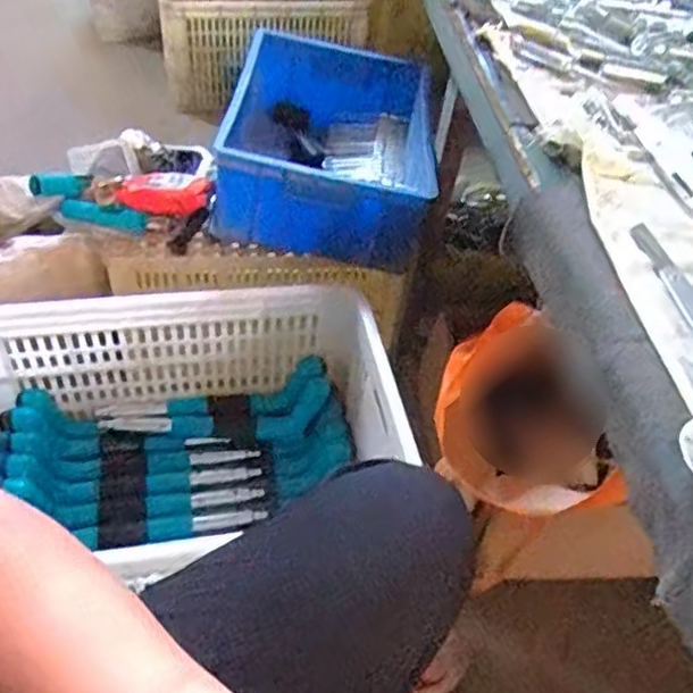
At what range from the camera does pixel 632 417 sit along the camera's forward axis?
462 millimetres

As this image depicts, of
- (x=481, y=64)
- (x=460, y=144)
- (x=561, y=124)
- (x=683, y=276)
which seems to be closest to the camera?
(x=683, y=276)

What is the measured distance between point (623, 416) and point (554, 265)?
16.3 centimetres

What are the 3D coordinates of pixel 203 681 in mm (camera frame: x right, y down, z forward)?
(-58, 137, 282)

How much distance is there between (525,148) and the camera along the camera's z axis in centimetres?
68.4

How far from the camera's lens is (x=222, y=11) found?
159.3 cm

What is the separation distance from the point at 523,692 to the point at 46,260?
0.897 m

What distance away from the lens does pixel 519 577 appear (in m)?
0.969

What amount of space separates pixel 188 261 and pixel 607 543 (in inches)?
28.49

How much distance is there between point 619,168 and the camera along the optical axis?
0.657m

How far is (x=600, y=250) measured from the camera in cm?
56.8

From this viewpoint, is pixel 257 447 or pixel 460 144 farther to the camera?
pixel 257 447

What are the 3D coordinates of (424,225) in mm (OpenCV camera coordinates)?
(112, -175, 997)

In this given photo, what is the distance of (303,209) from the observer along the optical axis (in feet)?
3.231

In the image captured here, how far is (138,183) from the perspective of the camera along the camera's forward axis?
0.966 metres

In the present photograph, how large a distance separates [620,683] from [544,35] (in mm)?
838

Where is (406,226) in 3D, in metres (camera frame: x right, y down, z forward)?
(0.086, -0.173, 0.999)

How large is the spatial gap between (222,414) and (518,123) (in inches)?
23.61

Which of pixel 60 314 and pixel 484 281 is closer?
pixel 60 314

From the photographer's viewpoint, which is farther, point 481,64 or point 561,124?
point 481,64

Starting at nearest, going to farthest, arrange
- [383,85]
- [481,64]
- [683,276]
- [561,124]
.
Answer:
[683,276]
[561,124]
[481,64]
[383,85]

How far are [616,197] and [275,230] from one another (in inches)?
20.71

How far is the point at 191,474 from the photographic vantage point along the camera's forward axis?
986 mm
